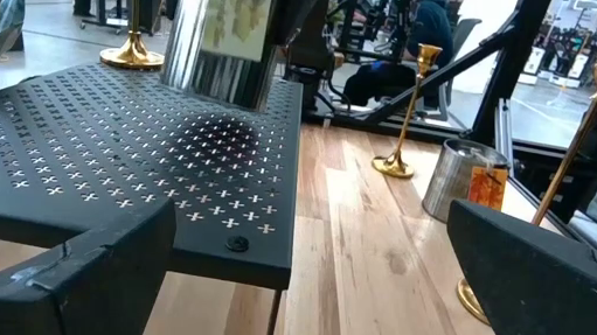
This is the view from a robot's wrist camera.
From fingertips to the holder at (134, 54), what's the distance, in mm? It's 346 mm.
